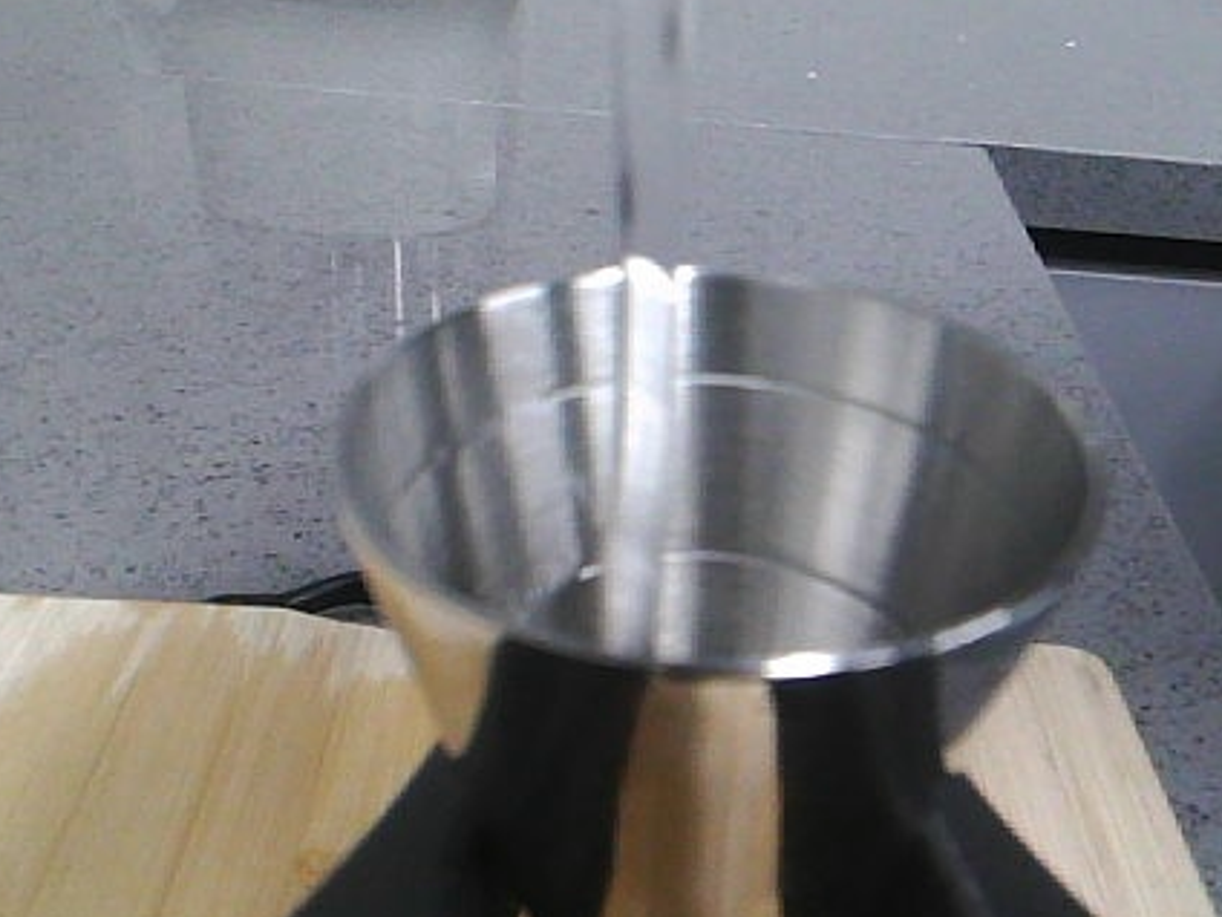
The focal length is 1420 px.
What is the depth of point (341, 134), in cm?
60.8
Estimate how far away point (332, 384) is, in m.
0.422
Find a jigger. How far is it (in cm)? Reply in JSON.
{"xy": [713, 543], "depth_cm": 11.5}
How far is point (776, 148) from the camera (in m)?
0.644
